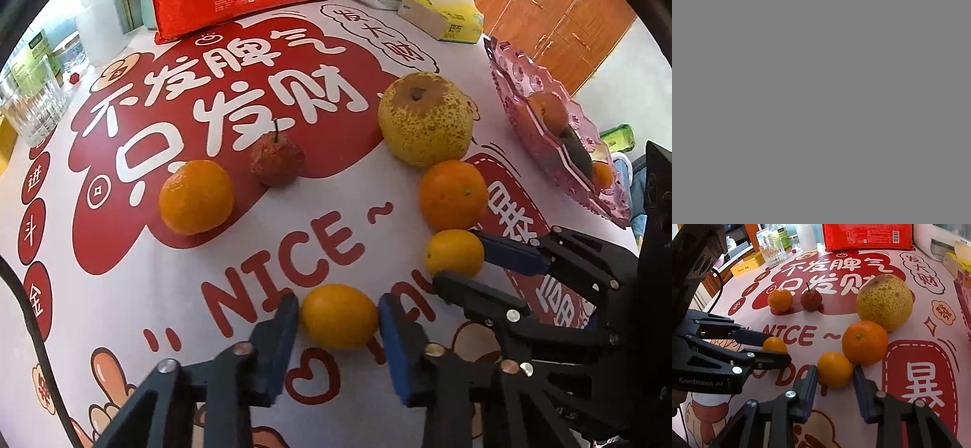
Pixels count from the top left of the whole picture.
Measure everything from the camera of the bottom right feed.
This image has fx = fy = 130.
Do you know how wide the small red fruit seen at (811, 300) is (centimeters)? Tell me briefly. Answer: I'd say 3.2 cm.
What's the camera depth reading for the spotted yellow pear seen at (884, 302) (centimeters)? Tell me briefly. Answer: Around 11.9 cm.
